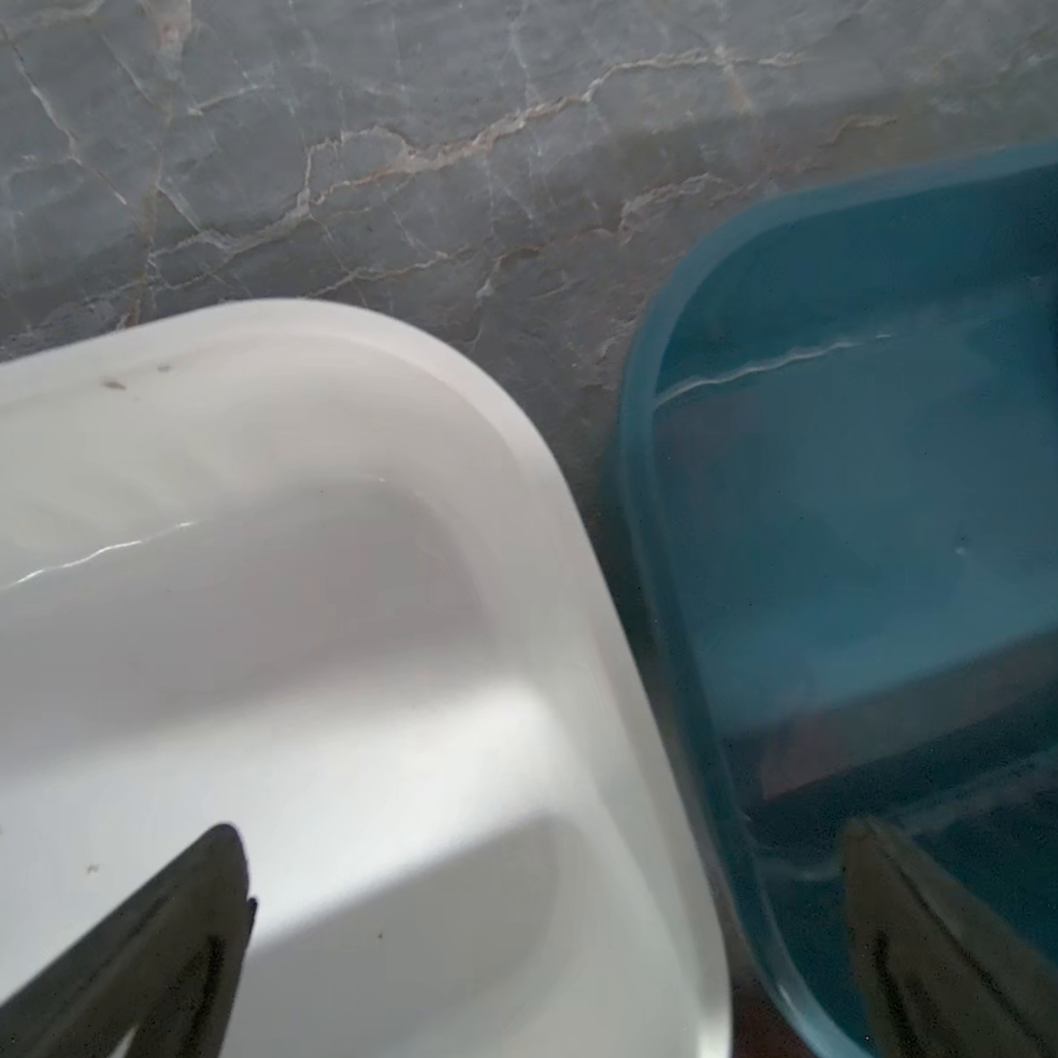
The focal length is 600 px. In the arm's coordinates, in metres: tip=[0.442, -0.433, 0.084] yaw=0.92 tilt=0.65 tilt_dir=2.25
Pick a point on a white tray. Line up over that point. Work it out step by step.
White tray: pixel (137, 653)
Spot straight below the gripper: (494, 770)
Error right in the picture ~ -0.088 m
Error up in the picture ~ 0.030 m
Picture right, in the arm's axes = (cos(yaw), sin(yaw)) = (cos(0.92), sin(0.92)) = (0.606, 0.796)
Picture up, in the arm's axes = (-sin(yaw), cos(yaw)) = (-0.796, 0.606)
Move = error right * picture right + error up * picture up = -0.088 * (0.606, 0.796) + 0.030 * (-0.796, 0.606) = (-0.077, -0.052) m
Goal = tip + move = (0.442, -0.433) + (-0.077, -0.052) = (0.365, -0.485) m
Distance to move = sqrt((-0.077)**2 + (-0.052)**2) = 0.093 m
Lined up before the move (within 0.02 m)? 0.093 >= 0.02, so no
